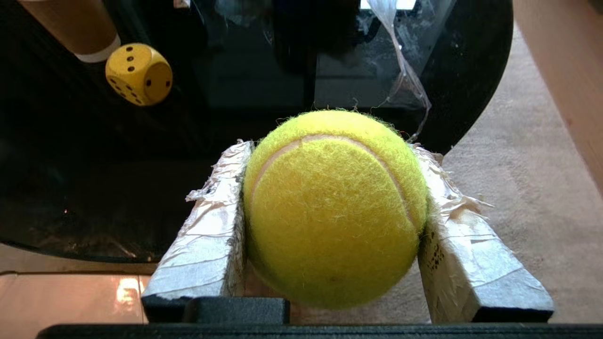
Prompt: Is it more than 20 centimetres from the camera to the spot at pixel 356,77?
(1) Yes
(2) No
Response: (1)

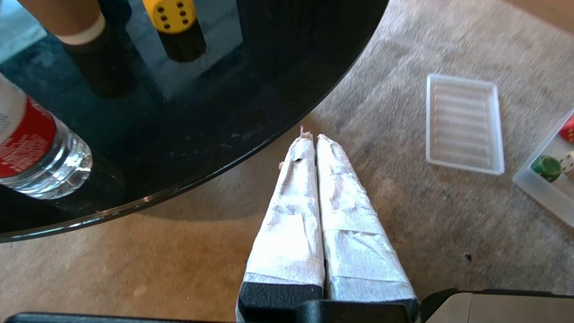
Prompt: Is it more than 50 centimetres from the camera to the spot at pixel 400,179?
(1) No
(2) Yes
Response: (2)

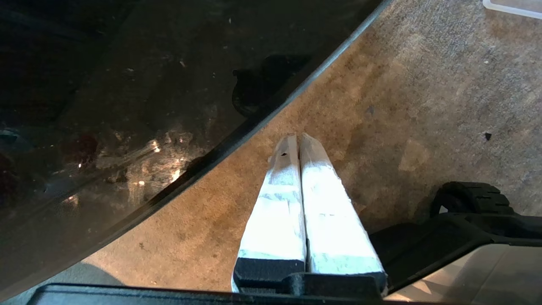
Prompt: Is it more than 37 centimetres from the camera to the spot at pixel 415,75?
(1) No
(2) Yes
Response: (2)

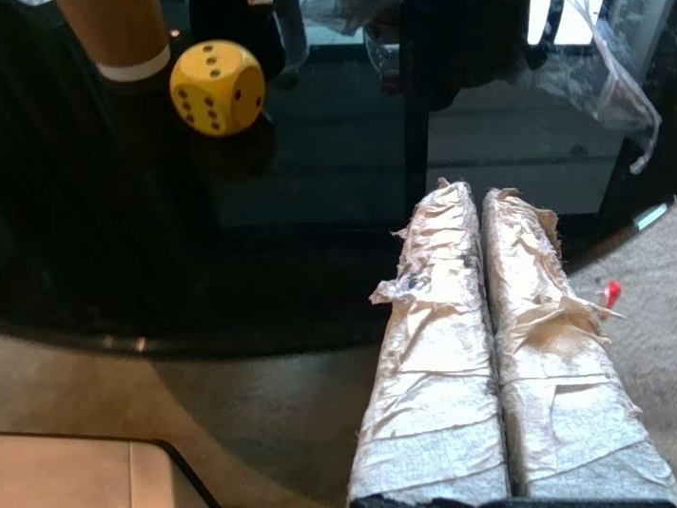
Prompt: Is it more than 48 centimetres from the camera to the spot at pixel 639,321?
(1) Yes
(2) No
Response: (1)

